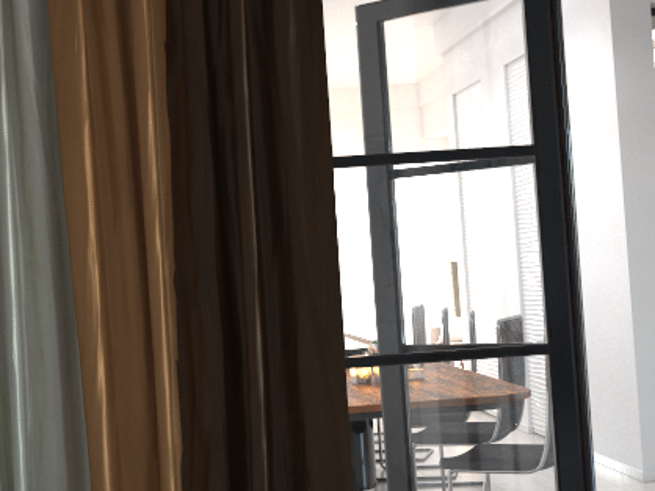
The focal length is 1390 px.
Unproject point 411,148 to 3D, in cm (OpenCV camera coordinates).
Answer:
(21, -25, 360)

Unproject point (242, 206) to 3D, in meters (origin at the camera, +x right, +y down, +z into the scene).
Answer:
(-0.20, -0.09, 3.16)

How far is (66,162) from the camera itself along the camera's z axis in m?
3.16

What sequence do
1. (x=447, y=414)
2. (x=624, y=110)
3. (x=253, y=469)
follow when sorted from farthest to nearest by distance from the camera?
1. (x=624, y=110)
2. (x=447, y=414)
3. (x=253, y=469)

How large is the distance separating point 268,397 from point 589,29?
568 cm

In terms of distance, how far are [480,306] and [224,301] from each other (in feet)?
2.45

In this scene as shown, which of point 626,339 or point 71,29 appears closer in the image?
point 71,29

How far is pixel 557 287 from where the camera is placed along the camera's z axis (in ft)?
11.9

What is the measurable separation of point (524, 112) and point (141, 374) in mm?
1220

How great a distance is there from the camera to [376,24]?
359 centimetres

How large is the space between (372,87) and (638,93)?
15.6 ft

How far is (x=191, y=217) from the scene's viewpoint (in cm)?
320

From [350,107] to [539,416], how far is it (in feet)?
3.06

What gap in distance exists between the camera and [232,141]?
3247mm

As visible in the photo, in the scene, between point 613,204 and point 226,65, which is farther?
point 613,204

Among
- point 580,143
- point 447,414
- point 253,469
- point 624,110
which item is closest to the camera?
point 253,469

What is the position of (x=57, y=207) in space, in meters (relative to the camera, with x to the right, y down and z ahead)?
(-0.63, -0.09, 3.21)

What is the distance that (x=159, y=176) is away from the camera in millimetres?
3218

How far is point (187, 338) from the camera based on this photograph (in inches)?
126

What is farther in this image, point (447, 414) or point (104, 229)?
point (447, 414)

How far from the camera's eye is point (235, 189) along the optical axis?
3244mm

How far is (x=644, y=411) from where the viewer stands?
26.2 feet

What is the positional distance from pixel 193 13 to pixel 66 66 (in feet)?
1.05
